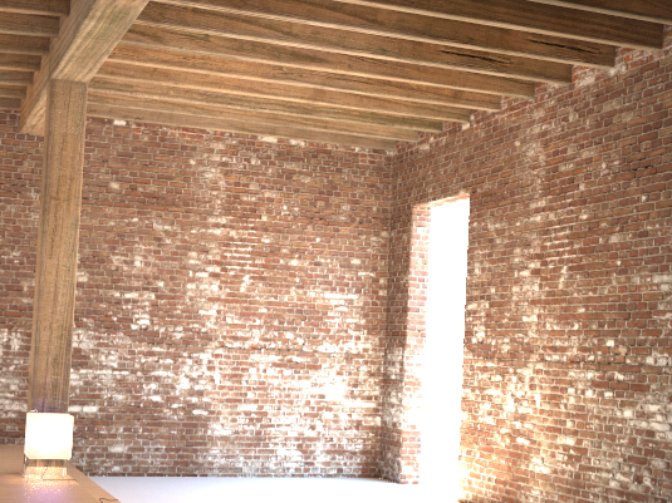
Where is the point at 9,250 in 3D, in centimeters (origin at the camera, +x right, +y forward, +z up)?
(-328, 1104, 1)

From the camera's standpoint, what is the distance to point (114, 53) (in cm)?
915

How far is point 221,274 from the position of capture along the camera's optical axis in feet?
38.8

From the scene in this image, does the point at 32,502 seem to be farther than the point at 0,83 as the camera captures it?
No

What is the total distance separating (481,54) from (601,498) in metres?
3.64

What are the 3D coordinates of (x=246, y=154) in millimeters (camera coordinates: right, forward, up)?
(-973, 12033, 1045)

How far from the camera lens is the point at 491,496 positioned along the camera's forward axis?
32.8 feet

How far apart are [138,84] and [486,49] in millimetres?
3564

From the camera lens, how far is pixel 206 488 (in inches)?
419

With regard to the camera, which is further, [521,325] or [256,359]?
[256,359]

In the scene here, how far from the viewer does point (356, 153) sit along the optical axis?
12505 millimetres

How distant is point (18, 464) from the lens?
9.20 m

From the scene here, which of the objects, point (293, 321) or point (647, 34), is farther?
point (293, 321)

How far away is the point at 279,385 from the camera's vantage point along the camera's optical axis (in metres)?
12.0

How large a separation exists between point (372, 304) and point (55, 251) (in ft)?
15.3

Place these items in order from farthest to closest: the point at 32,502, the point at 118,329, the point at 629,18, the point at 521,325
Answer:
the point at 118,329
the point at 521,325
the point at 629,18
the point at 32,502

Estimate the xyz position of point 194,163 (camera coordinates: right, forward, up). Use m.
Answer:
(-1.52, 11.81, 0.93)

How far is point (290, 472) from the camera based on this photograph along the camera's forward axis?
1196cm

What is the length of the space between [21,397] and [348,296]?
12.1 ft

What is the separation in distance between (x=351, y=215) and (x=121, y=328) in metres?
2.87

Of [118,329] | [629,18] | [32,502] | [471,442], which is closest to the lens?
[32,502]

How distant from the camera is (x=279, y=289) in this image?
39.6 feet

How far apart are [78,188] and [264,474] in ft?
14.6
